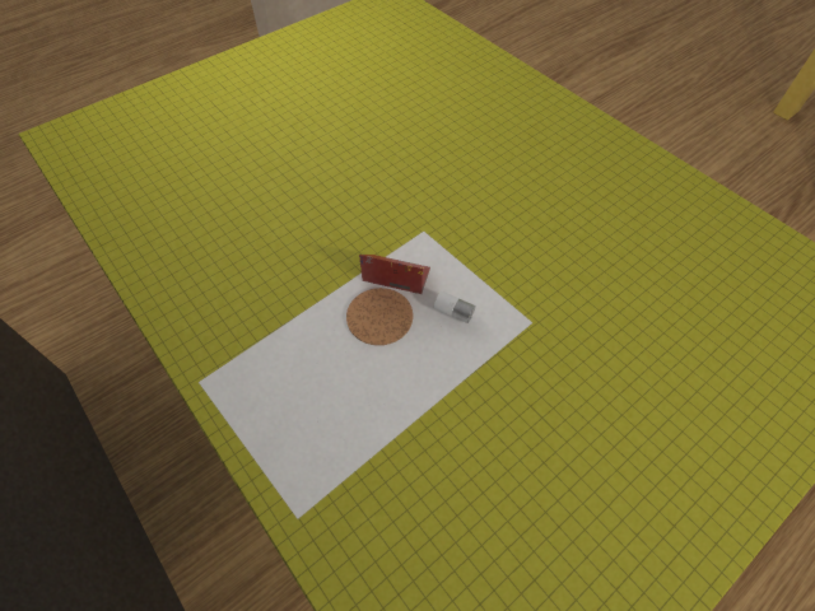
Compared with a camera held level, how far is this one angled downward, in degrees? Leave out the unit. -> 56
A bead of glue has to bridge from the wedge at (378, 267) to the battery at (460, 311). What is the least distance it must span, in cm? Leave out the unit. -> 2.7
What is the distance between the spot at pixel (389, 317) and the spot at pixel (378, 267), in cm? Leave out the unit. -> 6.8
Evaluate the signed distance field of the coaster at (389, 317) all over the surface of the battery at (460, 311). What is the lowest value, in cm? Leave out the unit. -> 2.9
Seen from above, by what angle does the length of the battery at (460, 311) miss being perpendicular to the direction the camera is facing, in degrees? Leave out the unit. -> 29
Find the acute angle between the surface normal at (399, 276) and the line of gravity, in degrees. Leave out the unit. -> 90
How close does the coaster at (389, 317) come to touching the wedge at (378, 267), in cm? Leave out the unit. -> 0.6
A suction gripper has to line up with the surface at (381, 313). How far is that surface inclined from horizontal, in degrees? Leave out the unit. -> 0
